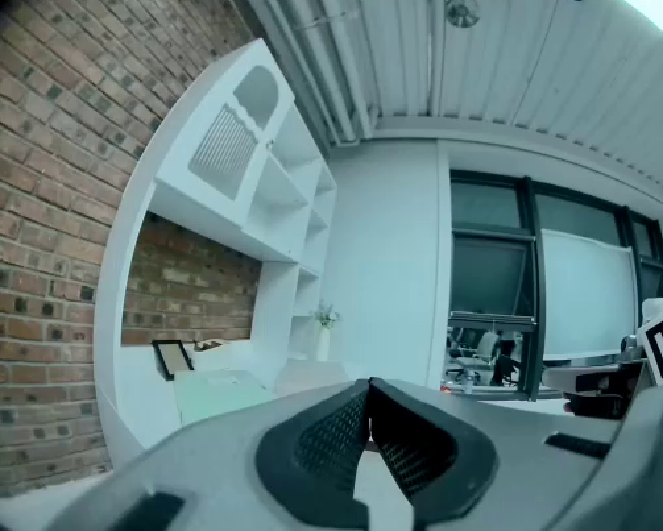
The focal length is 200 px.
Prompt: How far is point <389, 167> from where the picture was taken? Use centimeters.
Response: 166.1

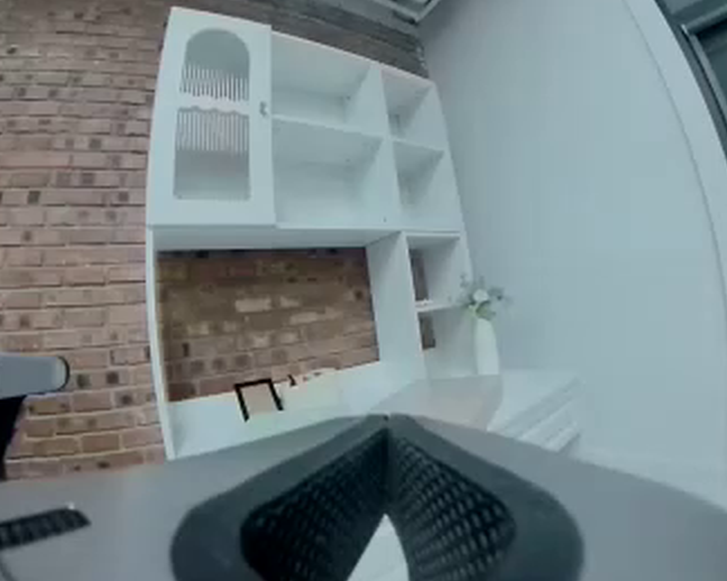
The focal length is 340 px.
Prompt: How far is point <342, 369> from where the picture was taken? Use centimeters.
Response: 122.6

